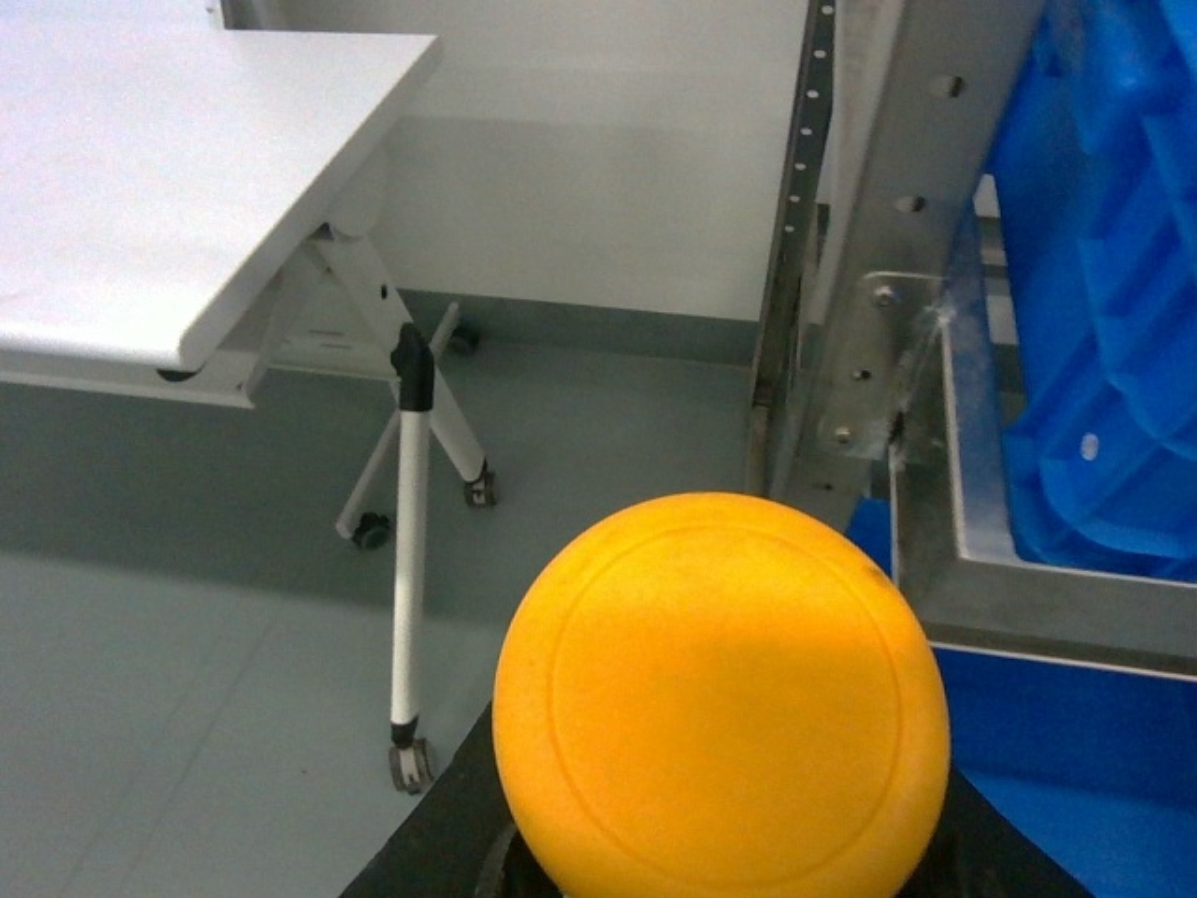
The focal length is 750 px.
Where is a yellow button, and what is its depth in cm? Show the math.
Location: (724, 696)
Edges: (494, 695), (943, 695)
Span in pixels = 943 - 494 = 449 px
True span ~ 4.0 cm
Depth = focal length * true span / span in pixels = 750 * 4.0 / 449 = 6.7 cm
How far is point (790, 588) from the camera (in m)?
0.068
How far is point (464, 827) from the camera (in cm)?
6.4
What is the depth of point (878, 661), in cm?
6.5
